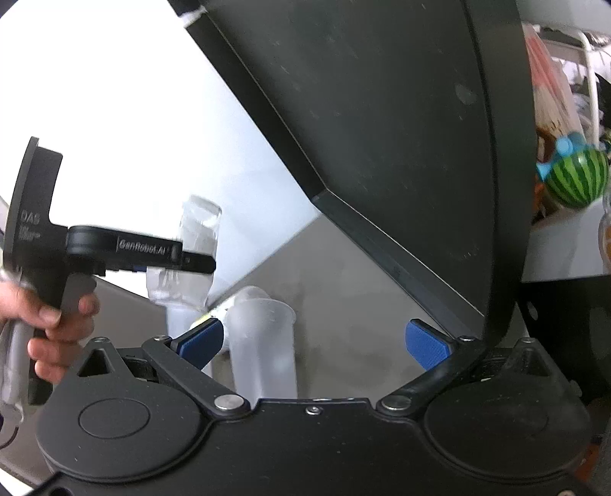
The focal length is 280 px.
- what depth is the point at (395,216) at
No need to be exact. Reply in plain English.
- Seen from the camera, the point at (395,216) lies at a depth of 0.27 m.
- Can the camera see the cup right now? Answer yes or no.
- yes
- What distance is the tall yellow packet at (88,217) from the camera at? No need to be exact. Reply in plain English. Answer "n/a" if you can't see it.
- n/a
